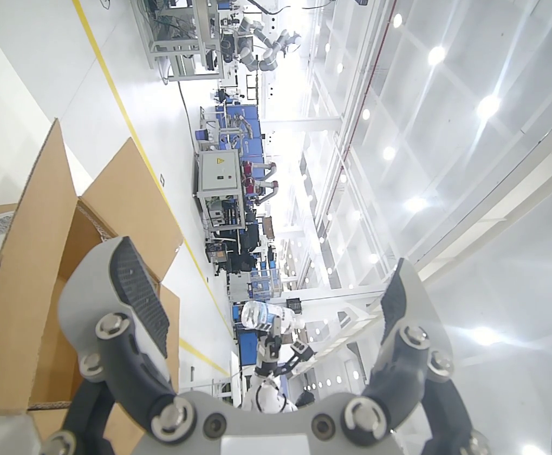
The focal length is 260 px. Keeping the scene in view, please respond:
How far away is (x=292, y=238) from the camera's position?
24.470ft

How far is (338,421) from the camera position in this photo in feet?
0.208

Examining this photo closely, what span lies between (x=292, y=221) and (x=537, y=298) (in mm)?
5549

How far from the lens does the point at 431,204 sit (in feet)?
13.885

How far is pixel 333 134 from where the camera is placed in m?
6.931

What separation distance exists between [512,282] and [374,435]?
4.111 meters

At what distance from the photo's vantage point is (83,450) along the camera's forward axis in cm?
6.4

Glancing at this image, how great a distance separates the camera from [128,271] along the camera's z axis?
4.01 inches

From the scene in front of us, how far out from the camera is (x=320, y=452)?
0.059 metres

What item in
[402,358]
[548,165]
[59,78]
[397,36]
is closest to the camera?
[402,358]

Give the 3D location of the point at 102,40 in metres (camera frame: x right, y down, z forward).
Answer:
(-1.251, -1.353, 1.856)

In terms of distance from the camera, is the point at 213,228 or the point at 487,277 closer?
the point at 487,277

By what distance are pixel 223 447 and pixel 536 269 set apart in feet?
12.914

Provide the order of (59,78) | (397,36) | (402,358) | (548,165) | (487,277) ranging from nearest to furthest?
1. (402,358)
2. (59,78)
3. (548,165)
4. (487,277)
5. (397,36)

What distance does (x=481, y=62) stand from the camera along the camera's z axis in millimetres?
3256

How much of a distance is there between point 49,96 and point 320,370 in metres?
8.207

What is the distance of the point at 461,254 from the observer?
3.714m

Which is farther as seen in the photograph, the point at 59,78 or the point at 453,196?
the point at 453,196

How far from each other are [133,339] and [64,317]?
0.026 meters

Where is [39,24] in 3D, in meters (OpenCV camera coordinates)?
(-1.173, -1.017, 1.214)

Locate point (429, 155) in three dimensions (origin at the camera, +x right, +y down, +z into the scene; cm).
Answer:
(253.3, -120.0, 430.2)

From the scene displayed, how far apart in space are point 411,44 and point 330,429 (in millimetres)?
5914

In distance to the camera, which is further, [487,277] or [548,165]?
[487,277]
